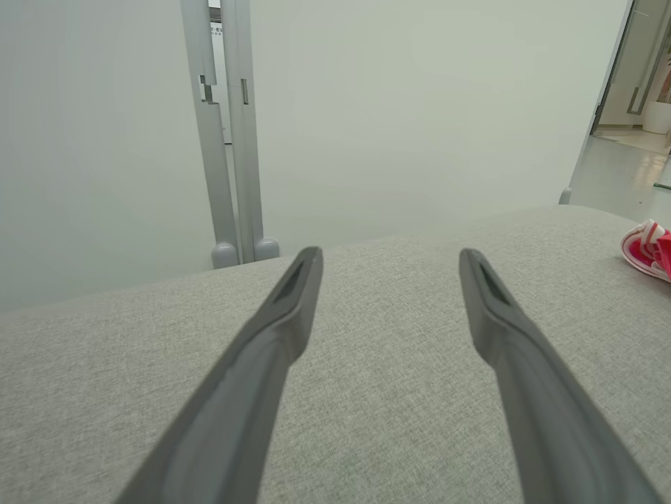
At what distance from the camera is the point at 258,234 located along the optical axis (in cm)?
63.5

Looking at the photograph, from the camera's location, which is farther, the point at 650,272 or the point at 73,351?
the point at 650,272

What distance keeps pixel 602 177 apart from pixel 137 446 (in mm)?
2636

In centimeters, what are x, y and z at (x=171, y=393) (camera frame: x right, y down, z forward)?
(-8.5, 7.4, 19.1)

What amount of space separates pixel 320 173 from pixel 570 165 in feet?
2.69

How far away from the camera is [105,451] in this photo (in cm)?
16.4

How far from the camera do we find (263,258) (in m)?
0.65

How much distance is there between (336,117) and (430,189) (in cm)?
28.6

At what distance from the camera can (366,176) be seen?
66.7 centimetres

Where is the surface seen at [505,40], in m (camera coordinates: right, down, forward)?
(0.355, -0.444, 0.656)

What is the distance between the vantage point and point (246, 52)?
49.2cm

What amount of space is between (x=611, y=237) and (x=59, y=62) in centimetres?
71.1

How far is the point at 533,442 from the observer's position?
56mm

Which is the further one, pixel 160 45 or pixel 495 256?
pixel 160 45

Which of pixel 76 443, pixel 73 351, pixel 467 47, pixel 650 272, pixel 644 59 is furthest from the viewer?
pixel 644 59

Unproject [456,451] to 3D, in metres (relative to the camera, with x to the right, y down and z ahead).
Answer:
(0.057, 0.094, 0.157)

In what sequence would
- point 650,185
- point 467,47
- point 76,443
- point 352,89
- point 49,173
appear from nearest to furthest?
1. point 76,443
2. point 49,173
3. point 352,89
4. point 467,47
5. point 650,185

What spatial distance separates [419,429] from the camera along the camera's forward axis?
0.548ft

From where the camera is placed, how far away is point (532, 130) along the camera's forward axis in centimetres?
81.3

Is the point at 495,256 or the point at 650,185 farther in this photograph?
the point at 650,185

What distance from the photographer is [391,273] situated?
304 mm

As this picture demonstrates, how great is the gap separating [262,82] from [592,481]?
0.57 metres

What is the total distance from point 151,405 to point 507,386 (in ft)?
0.59
